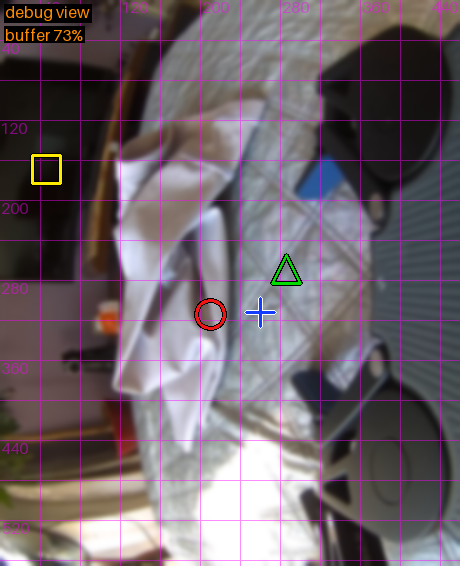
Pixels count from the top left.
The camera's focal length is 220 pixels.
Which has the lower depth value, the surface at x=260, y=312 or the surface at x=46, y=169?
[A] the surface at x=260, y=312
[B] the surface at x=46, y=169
[A] the surface at x=260, y=312

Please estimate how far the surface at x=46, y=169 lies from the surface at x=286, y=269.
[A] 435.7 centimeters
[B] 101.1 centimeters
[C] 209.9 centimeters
[B] 101.1 centimeters

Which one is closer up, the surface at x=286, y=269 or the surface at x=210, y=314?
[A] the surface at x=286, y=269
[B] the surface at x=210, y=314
[A] the surface at x=286, y=269

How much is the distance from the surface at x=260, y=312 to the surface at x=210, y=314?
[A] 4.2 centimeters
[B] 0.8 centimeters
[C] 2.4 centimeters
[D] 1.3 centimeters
[A] 4.2 centimeters

